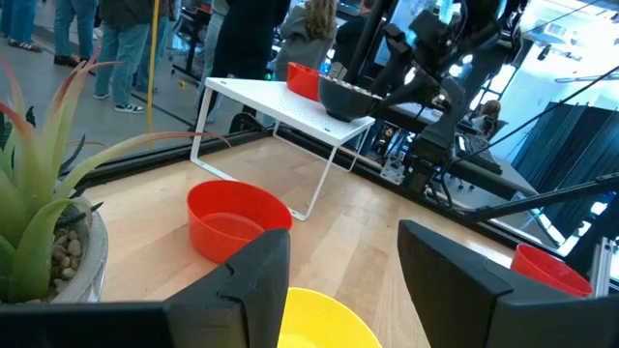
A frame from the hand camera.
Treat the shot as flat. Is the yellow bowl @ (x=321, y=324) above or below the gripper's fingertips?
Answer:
Below.
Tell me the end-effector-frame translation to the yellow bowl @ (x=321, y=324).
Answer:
Left: 0.2 cm, down: 15.3 cm, forward: 11.0 cm.
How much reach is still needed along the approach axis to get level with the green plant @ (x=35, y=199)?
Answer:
5.4 cm.
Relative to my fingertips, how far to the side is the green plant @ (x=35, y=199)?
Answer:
Left: 15.8 cm.
